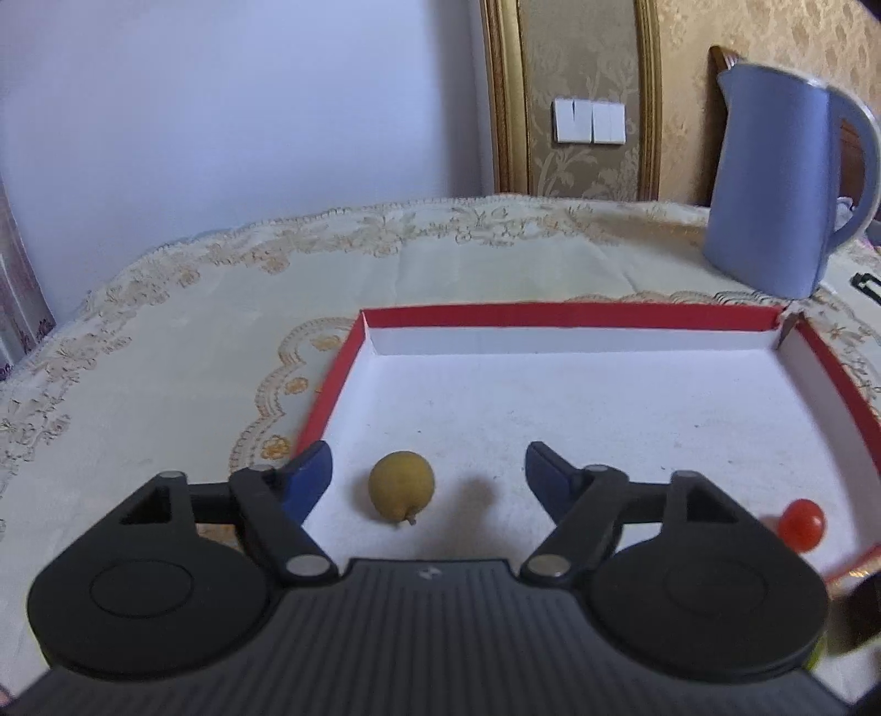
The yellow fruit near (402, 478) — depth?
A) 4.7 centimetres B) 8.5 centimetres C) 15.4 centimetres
C

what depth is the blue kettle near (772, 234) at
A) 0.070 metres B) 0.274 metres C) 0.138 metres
B

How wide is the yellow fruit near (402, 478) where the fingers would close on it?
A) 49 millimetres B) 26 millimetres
B

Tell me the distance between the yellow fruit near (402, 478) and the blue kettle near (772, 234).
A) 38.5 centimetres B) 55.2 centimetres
A

